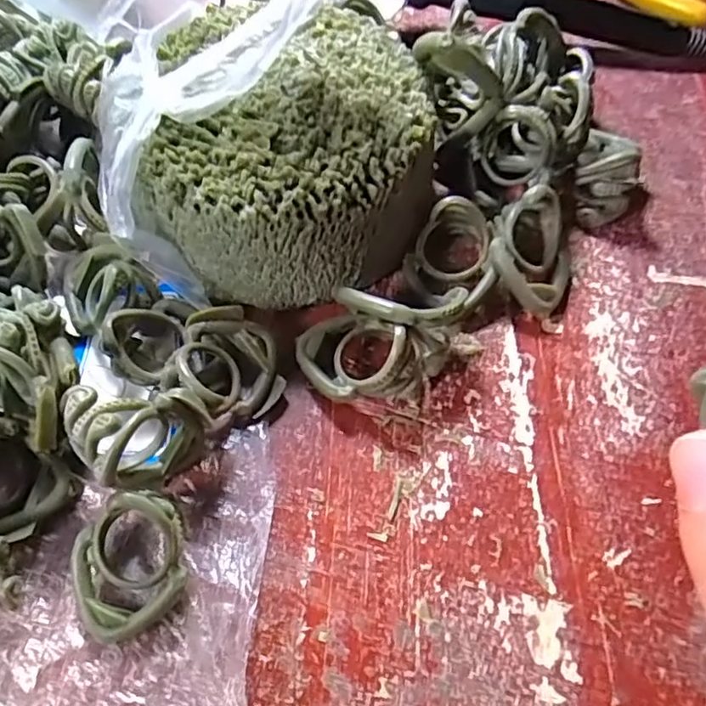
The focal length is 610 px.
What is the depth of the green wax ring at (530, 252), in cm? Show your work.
Opposite edges: (524, 191), (544, 319)
True size ≈ 4.2 cm
Size in pixels = sqrt((544 - 524)^2 + (319 - 191)^2) = 130 px
Depth = focal length * true size / size in pixels = 610 * 4.2 / 130 = 19.7 cm
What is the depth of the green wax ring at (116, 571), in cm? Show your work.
Opposite edges: (128, 490), (128, 640)
True size ≈ 3.8 cm
Size in pixels = 640 - 490 = 150 px
Depth = focal length * true size / size in pixels = 610 * 3.8 / 150 = 15.5 cm
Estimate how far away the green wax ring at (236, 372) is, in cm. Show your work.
Opposite edges: (232, 306), (232, 424)
True size ≈ 3.5 cm
Size in pixels = 424 - 306 = 118 px
Depth = focal length * true size / size in pixels = 610 * 3.5 / 118 = 18.1 cm
